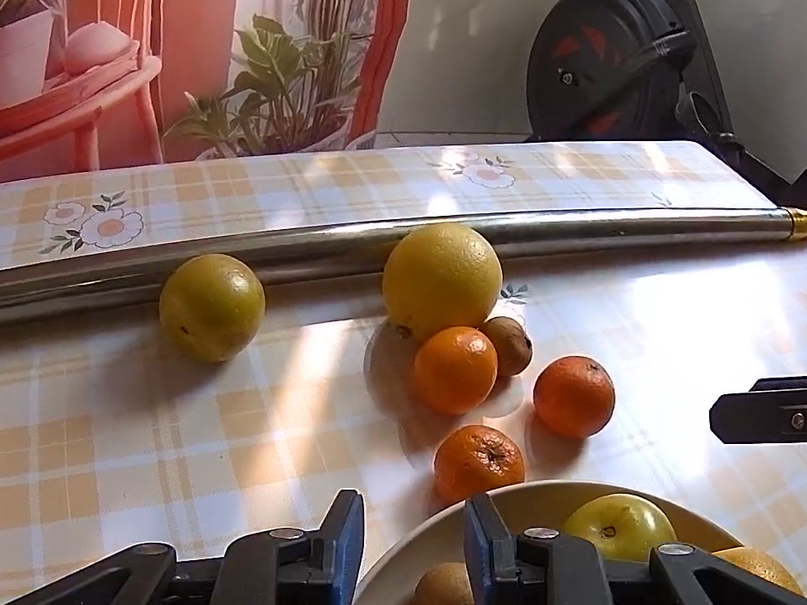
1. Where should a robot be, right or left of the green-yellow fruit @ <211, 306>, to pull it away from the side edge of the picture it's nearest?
right
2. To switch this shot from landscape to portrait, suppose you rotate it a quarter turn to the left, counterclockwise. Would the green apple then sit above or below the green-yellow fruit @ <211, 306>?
above
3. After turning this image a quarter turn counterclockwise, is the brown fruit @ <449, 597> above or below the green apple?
below
